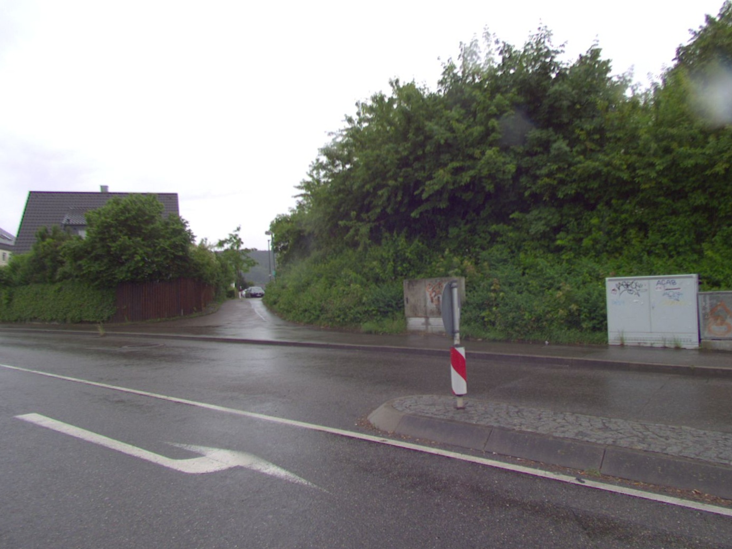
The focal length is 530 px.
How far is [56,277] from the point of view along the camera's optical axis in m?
24.5

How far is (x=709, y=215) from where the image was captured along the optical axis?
1393 centimetres

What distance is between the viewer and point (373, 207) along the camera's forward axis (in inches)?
742

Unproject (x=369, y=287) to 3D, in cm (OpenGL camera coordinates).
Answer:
(13, -43, -1733)

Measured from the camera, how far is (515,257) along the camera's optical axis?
1650 centimetres

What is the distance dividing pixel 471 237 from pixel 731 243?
22.9 ft

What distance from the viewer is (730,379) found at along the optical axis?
8.41 metres

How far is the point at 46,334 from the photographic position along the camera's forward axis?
21137mm

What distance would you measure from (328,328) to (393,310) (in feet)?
8.56

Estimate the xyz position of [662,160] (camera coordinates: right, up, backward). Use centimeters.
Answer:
(766, 285, -1349)

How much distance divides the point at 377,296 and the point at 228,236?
33.2 m

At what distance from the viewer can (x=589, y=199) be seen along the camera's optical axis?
15.6 meters

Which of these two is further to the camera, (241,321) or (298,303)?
(241,321)

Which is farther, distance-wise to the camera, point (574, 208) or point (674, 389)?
point (574, 208)

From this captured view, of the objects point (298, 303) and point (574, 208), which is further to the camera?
point (298, 303)

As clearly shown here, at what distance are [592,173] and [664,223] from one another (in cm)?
235

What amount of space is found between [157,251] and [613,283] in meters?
18.0

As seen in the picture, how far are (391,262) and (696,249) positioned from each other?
8730 millimetres

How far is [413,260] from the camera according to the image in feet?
56.0

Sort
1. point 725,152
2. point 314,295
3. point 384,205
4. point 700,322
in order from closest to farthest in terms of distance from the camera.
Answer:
point 700,322, point 725,152, point 384,205, point 314,295

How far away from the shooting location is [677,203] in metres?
14.2

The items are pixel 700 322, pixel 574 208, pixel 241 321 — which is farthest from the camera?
pixel 241 321

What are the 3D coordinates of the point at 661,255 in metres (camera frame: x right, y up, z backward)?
(8.20, 0.50, -14.43)
